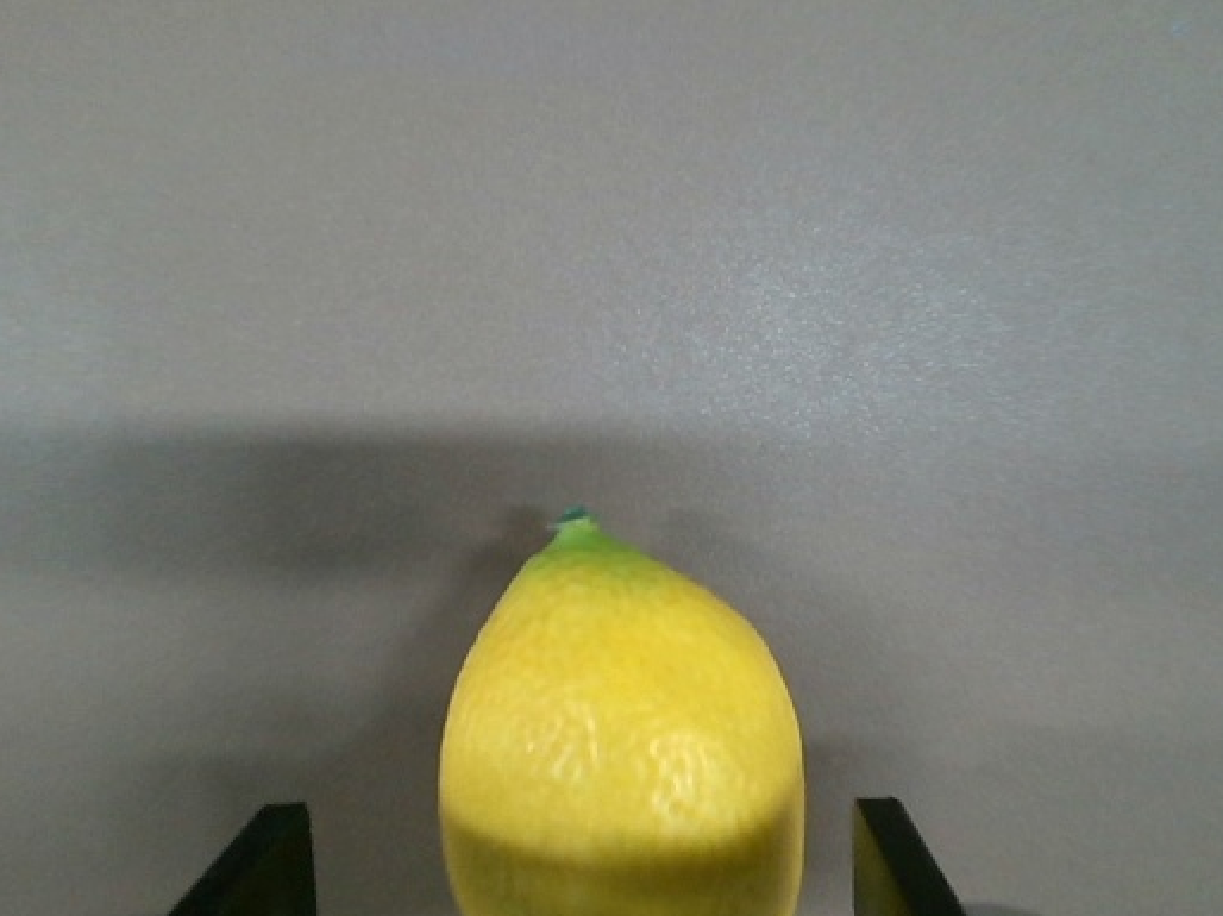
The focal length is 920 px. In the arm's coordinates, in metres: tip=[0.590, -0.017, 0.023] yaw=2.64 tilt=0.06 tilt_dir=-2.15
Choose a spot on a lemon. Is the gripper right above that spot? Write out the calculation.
Lemon: at (619, 774)
Where the gripper would land: (585, 814)
Error right in the picture: about 0.006 m
Error up in the picture: about 0.019 m
Picture right, in the arm's axes = (cos(yaw), sin(yaw)) = (cos(2.64), sin(2.64)) = (-0.877, 0.481)
Picture up, in the arm's axes = (-sin(yaw), cos(yaw)) = (-0.481, -0.877)
Move = error right * picture right + error up * picture up = 0.006 * (-0.877, 0.481) + 0.019 * (-0.481, -0.877) = (-0.014, -0.014) m
Target = tip + move = (0.590, -0.017) + (-0.014, -0.014) = (0.576, -0.031) m
Length of the move = sqrt((-0.014)^2 + (-0.014)^2) = 0.01980 m
Lined up (within 0.02 m)? 0.01980 < 0.02, so yes
